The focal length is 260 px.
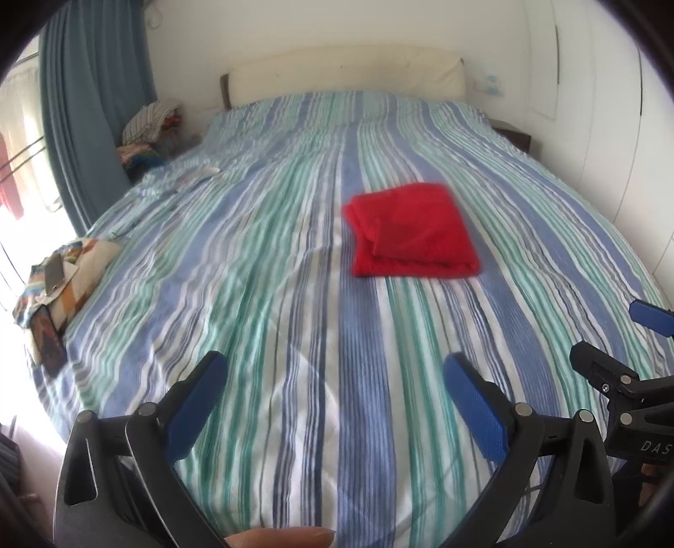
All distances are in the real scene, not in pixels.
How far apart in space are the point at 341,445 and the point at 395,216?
36.4cm

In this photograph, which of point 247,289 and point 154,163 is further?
point 154,163

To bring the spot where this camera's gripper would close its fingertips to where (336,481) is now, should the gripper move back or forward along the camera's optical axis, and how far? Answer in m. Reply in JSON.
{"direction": "forward", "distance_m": 0.044}

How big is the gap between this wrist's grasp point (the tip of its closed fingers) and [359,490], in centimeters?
15.0

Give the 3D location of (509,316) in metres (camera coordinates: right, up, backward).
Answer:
(0.224, -0.046, -0.268)

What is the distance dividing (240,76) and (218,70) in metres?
0.271

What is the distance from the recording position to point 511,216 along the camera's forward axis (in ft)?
1.368

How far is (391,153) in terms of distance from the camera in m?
0.747

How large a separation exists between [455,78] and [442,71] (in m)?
0.101

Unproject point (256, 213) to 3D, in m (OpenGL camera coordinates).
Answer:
(-0.156, 0.138, -0.518)

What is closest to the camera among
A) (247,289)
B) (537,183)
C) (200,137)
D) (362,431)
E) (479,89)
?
(362,431)

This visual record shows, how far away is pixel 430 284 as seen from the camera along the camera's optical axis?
1.075ft

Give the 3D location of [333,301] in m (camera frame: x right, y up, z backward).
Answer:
(0.004, -0.028, -0.330)

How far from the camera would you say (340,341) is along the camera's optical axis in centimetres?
28.6

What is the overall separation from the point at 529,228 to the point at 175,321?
638 mm

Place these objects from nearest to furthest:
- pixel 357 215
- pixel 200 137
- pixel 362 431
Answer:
pixel 362 431 < pixel 357 215 < pixel 200 137

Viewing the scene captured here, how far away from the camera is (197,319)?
328mm

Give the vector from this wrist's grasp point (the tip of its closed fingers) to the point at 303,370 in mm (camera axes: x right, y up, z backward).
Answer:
(-29, -61, -131)

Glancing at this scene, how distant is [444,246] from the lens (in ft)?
1.127

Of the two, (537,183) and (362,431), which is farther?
(537,183)

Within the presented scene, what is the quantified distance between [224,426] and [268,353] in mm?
97

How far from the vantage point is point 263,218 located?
50.0cm

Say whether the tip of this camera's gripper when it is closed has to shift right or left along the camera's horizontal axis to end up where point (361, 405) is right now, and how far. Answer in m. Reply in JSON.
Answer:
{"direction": "right", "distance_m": 0.030}

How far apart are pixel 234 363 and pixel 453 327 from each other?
25.3 cm

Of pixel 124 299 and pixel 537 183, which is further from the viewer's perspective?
pixel 537 183

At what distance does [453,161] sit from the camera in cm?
65.8

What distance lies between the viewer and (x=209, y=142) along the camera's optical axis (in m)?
1.290
